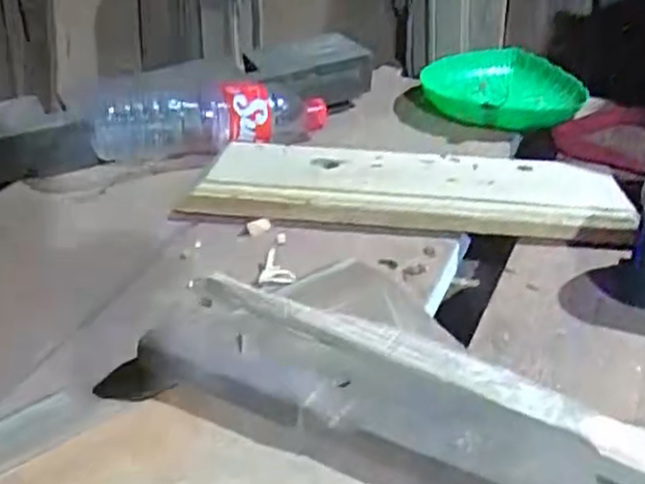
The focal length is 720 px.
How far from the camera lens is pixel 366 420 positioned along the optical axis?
1.177ft

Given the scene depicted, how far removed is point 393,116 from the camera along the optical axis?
30.84 inches

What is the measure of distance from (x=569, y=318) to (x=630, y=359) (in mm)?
54

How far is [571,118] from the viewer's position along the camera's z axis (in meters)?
0.753

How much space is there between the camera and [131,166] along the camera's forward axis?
2.261 ft

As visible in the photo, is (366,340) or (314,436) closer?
(314,436)

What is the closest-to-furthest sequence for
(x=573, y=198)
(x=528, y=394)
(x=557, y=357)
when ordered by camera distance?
(x=528, y=394)
(x=557, y=357)
(x=573, y=198)

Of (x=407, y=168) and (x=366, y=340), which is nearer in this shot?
(x=366, y=340)

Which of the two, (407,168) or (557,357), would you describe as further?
(407,168)

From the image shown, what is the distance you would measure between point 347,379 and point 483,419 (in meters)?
0.073

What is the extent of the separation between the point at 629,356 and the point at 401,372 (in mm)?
176

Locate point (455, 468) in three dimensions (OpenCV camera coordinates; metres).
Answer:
(0.063, 0.107, 0.339)

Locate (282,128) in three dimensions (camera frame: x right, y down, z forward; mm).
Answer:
(-40, -114, 723)

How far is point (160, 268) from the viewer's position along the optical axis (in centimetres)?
57.8

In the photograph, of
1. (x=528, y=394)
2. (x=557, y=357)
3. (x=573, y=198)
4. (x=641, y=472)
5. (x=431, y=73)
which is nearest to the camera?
(x=641, y=472)

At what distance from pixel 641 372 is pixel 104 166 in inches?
19.50

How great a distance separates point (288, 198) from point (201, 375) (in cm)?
24.5

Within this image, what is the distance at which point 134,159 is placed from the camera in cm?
68.7

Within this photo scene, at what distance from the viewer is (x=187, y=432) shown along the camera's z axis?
0.386 metres

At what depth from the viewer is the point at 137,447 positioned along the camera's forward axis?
0.379 m

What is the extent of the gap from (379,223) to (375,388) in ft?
0.768

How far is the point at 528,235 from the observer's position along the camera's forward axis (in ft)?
1.899

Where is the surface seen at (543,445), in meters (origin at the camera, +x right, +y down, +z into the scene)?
(0.107, 0.098, 0.345)
